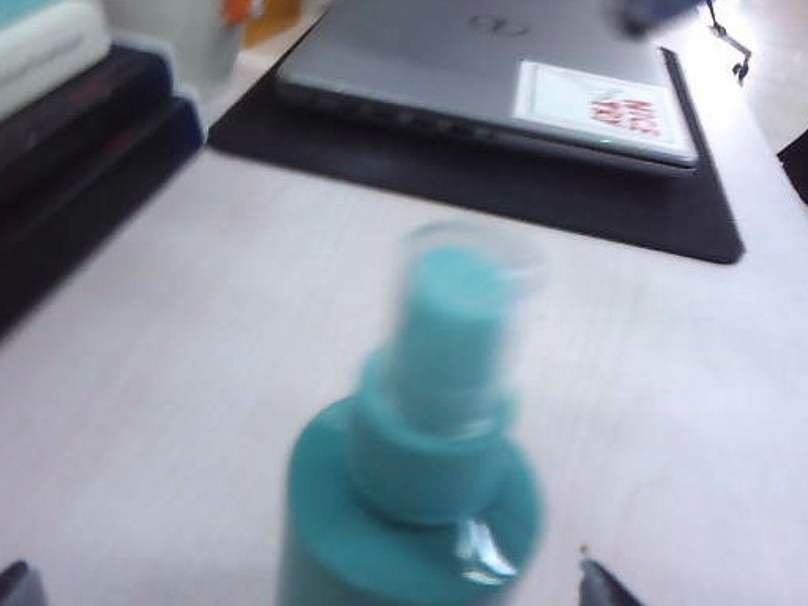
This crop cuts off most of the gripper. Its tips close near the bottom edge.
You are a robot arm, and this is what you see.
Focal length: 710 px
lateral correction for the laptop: right
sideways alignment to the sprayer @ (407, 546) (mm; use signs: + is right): 15
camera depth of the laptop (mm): 446
